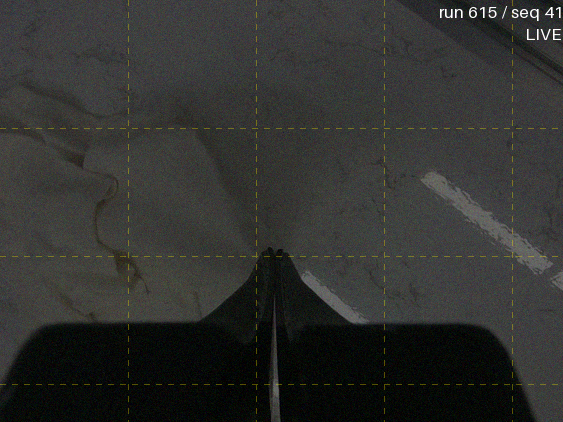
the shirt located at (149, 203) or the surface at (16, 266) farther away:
the surface at (16, 266)
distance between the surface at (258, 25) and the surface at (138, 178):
14.7 centimetres
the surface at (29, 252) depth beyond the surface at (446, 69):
9.3 centimetres
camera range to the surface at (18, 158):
32.5 centimetres
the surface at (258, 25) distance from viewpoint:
25.7 centimetres
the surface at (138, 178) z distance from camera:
26.3 centimetres
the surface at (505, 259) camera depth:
23.0 centimetres
